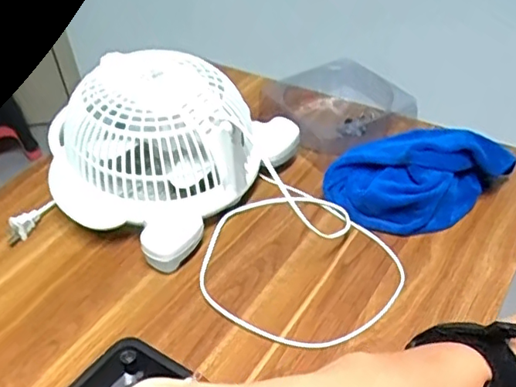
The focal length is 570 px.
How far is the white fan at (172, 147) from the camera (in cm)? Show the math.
Edge pixels: (75, 88), (236, 203)
True size ≈ 23.2 cm
Size in pixels = √((236 − 75)² + (203 − 88)²) = 198 px
Depth = focal length × true size / size in pixels = 570 × 23.2 / 198 = 66.8 cm
